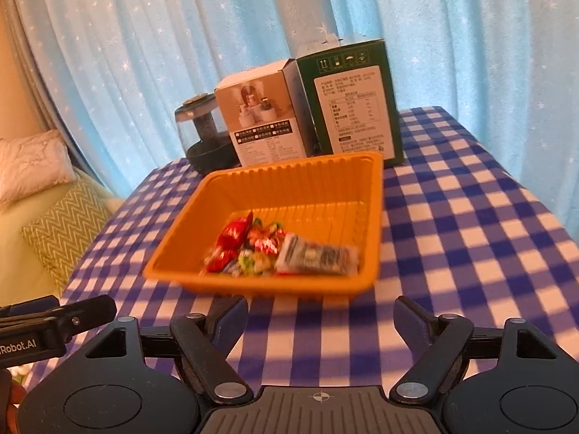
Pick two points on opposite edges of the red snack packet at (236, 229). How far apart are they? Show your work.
Real span ≈ 6.1 cm
Opposite edges: (223, 250), (250, 211)
Apparent span = √((250 - 223)² + (250 - 211)²) = 47 px
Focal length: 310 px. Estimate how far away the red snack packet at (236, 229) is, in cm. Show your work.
Distance = focal length × real span / apparent span = 310 × 6.1 / 47 = 40.2 cm
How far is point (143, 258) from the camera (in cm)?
45.1
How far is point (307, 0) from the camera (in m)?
0.530
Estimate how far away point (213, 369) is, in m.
0.063
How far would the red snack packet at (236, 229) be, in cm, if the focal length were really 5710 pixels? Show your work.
Distance = focal length × real span / apparent span = 5710 × 6.1 / 47 = 741.1 cm
